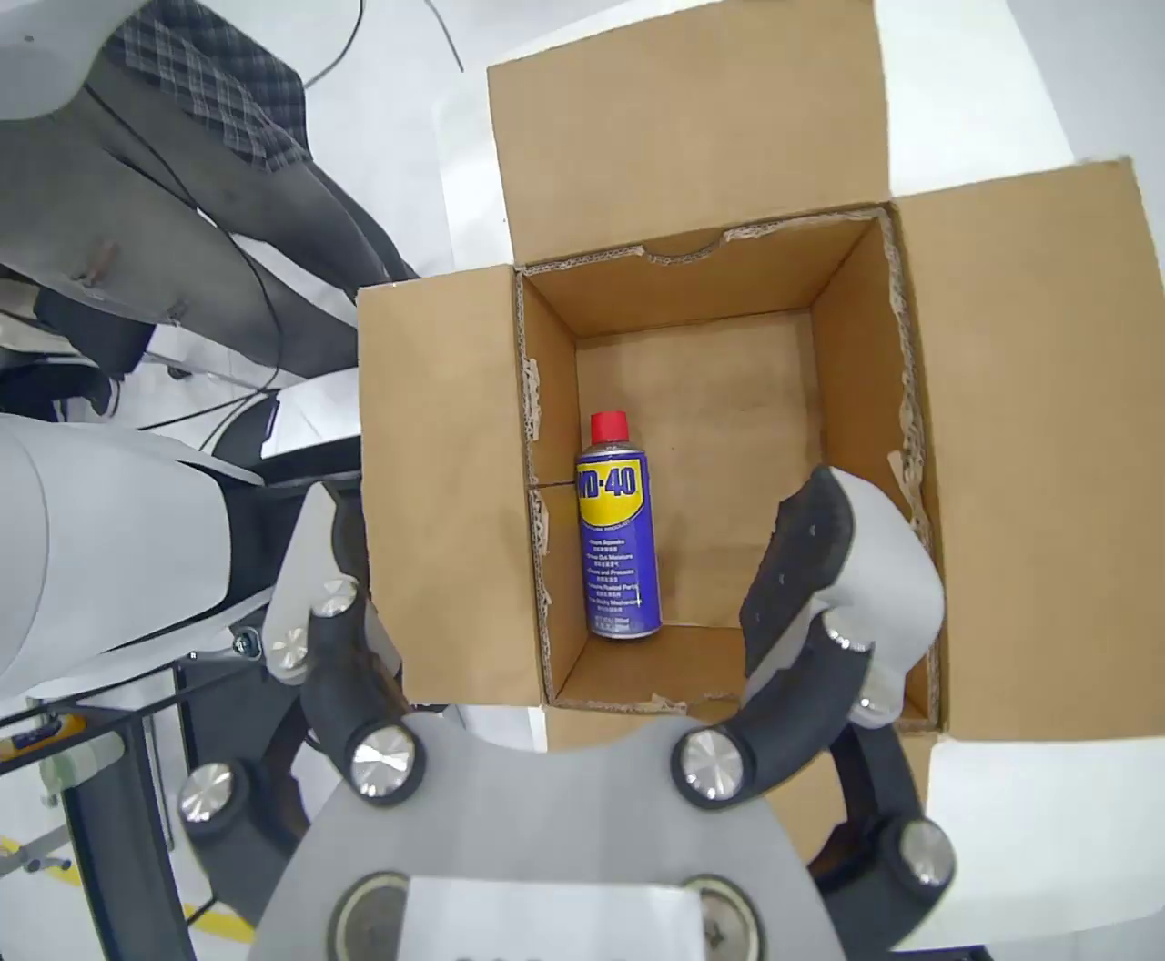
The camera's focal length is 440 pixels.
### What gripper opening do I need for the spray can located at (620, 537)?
62 mm

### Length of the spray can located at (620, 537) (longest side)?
195 mm

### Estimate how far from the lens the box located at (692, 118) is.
251 mm

